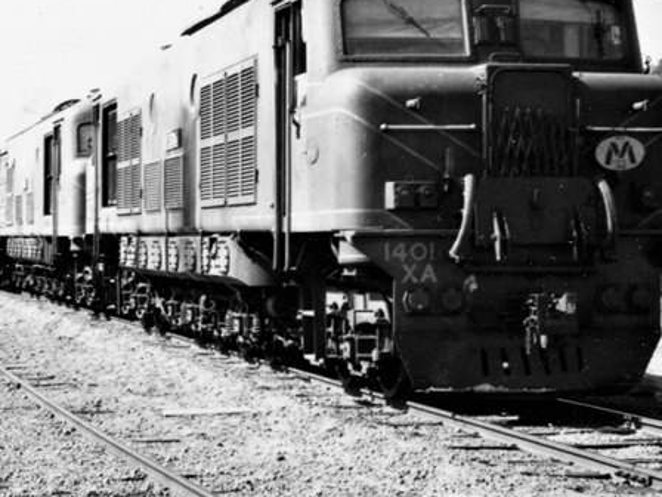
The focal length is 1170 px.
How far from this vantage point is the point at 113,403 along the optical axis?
10.3m

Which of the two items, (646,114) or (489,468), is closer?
(489,468)

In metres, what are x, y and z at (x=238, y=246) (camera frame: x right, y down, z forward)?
(-0.87, -0.02, 10.97)

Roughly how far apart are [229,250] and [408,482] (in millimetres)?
4734

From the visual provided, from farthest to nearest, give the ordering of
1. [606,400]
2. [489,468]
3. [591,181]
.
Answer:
[606,400] > [591,181] > [489,468]

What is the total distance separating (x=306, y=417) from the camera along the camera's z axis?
9.08m

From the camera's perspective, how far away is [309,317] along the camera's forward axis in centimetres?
1036

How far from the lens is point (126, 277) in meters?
17.7

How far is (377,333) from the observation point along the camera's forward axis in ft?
28.9

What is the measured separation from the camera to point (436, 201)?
8466 millimetres

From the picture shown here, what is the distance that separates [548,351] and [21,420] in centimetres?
416

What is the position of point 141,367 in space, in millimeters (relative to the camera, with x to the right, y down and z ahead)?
(-2066, 1293, 12715)

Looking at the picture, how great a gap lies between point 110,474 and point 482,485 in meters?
2.25

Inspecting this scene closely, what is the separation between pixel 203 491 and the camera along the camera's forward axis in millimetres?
6405

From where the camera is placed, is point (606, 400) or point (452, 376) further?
point (606, 400)

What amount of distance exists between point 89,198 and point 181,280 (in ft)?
15.8

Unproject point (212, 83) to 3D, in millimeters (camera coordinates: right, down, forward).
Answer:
(-1230, -1703, 11983)

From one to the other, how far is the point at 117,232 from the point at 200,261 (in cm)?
477

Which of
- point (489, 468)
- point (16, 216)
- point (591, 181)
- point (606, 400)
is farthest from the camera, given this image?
point (16, 216)

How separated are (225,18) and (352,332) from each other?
13.9 ft

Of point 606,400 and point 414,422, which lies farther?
point 606,400

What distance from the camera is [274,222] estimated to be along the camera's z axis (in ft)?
32.6

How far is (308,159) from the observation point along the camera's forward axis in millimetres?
9188
